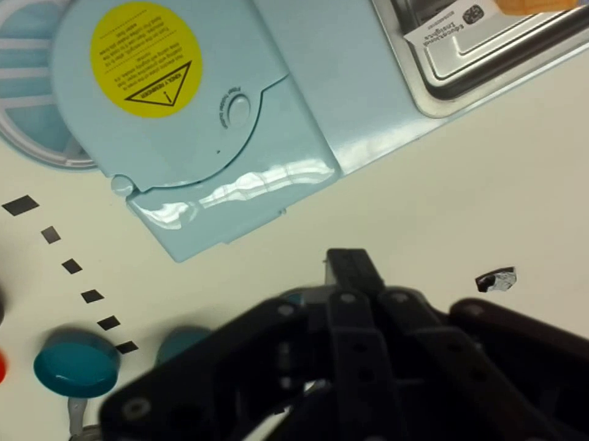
From this vantage point, how far off is the round button seen at (238,109)? In cm, please. Digits only.
27.4
depth of the spot at (217,127)
In cm, please. Digits only.
28.0
Estimate the distance between the camera and the spot at (200,229). In cm, please. Digits only.
31.5
What distance is the spot at (111,326) from the camera at? In cm, please. Digits only.
61.7
From the camera, how far is the spot at (76,207)? In cm, please. Digits only.
52.1
